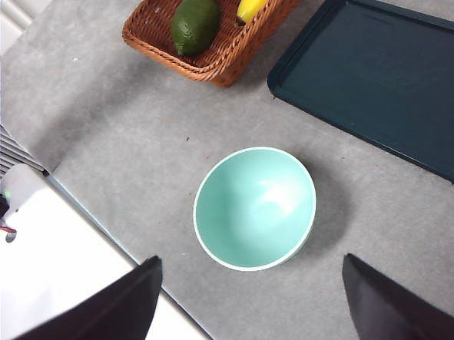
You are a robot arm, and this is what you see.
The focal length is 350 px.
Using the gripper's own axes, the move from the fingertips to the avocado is 7.3 centimetres to the left, 9.9 centimetres up and 37.8 centimetres forward.
